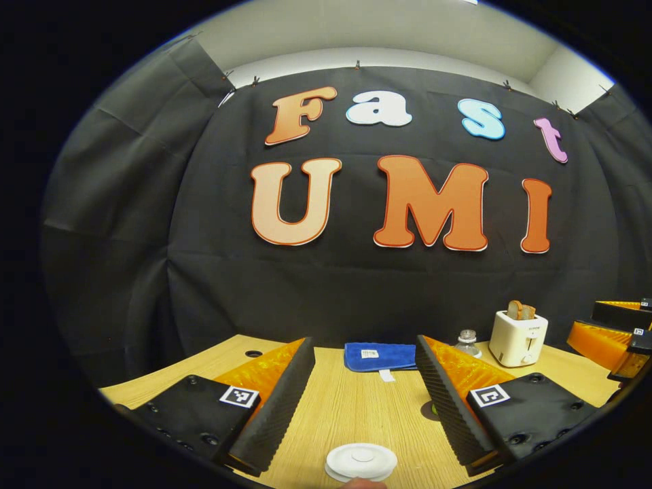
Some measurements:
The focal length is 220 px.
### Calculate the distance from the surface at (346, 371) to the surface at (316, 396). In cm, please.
15.5

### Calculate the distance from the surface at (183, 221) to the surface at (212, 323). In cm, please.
43.6

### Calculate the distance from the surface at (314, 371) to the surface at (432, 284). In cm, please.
43.8

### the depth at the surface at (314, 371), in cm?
49.8

